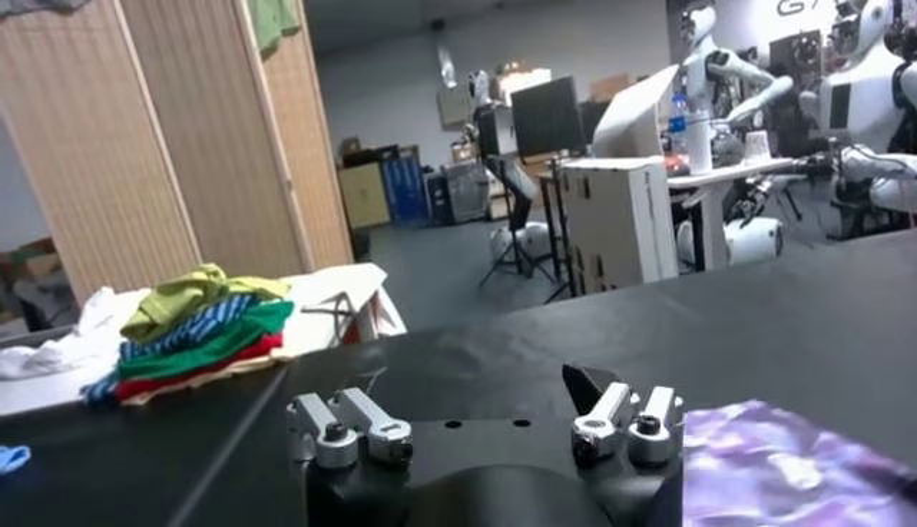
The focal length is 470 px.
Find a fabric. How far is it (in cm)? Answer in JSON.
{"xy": [138, 388], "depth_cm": 64.7}
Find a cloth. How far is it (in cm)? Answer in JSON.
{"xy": [202, 288], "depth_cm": 72.6}
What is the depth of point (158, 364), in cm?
65.4
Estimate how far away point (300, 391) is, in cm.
57.4
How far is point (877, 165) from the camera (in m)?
1.51
